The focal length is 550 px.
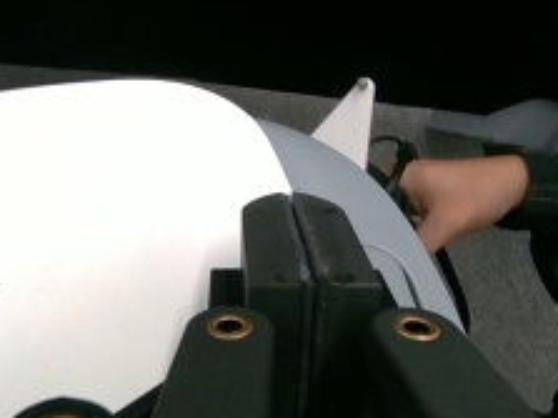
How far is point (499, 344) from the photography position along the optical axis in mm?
1215

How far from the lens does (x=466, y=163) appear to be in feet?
1.370

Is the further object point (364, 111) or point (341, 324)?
point (364, 111)

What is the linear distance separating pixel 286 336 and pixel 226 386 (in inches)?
0.82

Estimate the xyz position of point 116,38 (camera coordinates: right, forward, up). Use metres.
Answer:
(-0.401, 1.305, 0.419)

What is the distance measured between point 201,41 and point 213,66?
77 millimetres

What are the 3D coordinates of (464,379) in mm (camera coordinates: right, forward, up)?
(21, 64, -20)

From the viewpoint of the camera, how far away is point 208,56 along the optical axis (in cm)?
132.7

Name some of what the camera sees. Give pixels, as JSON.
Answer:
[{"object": "white lid", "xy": [21, 241]}]

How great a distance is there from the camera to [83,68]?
1387 mm

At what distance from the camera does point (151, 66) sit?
4.484ft

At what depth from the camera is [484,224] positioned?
414 mm

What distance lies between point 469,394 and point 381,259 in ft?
0.268

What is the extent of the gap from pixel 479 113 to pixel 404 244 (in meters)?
1.418

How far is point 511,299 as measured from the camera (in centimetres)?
129.8

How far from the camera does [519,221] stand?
42.8cm

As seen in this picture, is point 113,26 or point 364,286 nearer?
point 364,286
